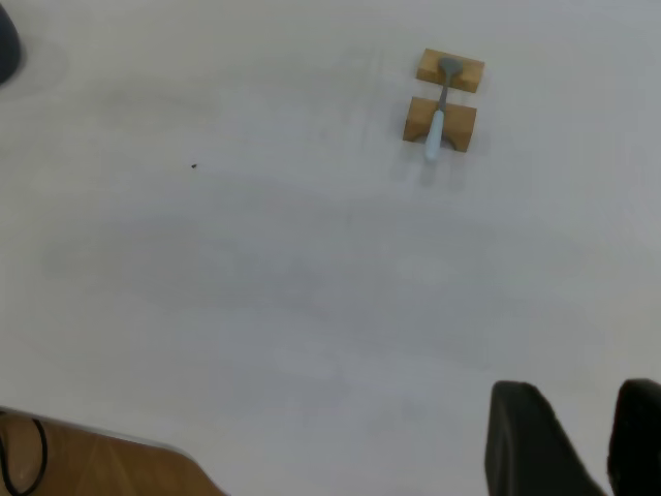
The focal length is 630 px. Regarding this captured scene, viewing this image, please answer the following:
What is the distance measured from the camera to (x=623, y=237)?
0.539 meters

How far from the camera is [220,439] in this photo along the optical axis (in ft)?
1.481

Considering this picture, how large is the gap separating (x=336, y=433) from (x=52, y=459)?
0.201 meters

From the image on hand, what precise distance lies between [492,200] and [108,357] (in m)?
0.342

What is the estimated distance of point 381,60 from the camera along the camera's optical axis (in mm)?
625

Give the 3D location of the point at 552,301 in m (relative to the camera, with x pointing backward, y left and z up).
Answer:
(-0.510, -0.182, -0.039)

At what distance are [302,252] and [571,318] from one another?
0.730 feet

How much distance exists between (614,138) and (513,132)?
0.303 ft

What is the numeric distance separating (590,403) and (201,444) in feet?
0.942

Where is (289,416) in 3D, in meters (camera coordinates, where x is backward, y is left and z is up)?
(-0.461, 0.027, -0.120)

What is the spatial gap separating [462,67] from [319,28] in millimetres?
151

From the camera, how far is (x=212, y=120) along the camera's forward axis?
583 mm

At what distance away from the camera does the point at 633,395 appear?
12.3cm

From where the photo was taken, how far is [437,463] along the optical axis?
44.9cm

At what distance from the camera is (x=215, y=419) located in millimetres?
458

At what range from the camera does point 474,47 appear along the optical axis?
636 millimetres

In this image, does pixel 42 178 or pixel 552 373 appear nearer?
pixel 552 373

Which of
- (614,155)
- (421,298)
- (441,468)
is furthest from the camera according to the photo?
(614,155)

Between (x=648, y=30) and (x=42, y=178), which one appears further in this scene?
(x=648, y=30)

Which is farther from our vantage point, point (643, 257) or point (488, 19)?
point (488, 19)

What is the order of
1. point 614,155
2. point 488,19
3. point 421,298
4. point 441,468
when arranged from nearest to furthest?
point 441,468, point 421,298, point 614,155, point 488,19

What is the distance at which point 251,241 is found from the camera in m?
0.527

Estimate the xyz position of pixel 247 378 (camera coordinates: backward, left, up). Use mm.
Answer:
(-473, 59, -94)
